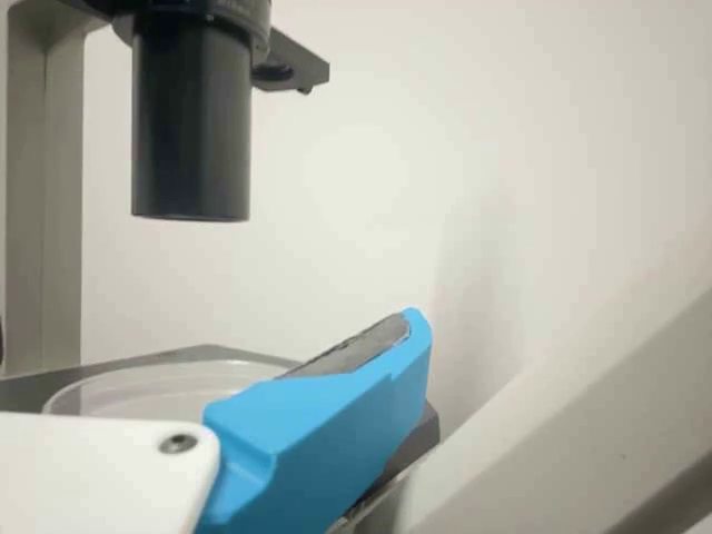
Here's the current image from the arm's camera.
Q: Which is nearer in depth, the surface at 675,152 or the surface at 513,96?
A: The surface at 675,152
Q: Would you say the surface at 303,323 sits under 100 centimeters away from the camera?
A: Yes
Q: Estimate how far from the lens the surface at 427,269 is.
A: Around 42.3 centimeters
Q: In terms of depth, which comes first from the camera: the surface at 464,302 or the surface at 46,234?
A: The surface at 46,234
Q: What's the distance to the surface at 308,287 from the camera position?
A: Around 48.9 centimeters
